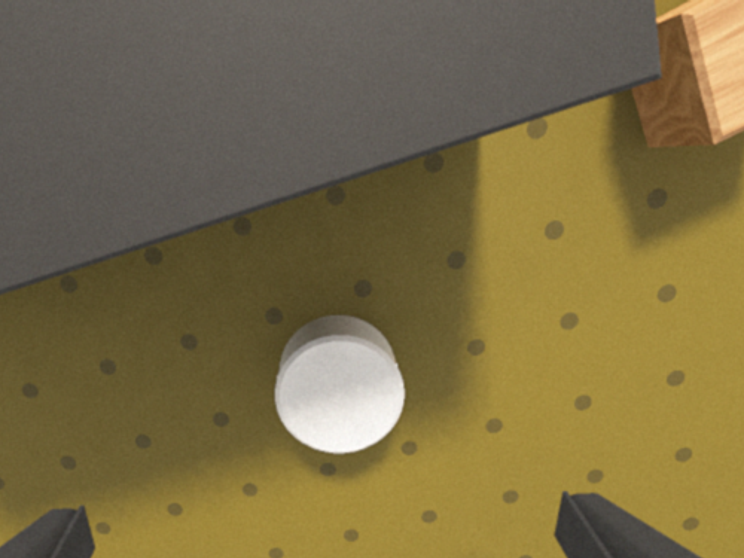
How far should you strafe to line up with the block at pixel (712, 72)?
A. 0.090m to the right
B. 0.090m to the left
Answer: A
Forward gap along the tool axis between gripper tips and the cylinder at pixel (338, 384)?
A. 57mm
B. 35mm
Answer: A
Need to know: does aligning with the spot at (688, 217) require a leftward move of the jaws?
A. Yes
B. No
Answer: B
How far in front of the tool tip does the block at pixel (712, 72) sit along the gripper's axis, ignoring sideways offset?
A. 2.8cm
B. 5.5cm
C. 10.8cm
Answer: B
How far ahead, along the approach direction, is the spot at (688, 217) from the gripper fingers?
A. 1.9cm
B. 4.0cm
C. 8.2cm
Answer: C
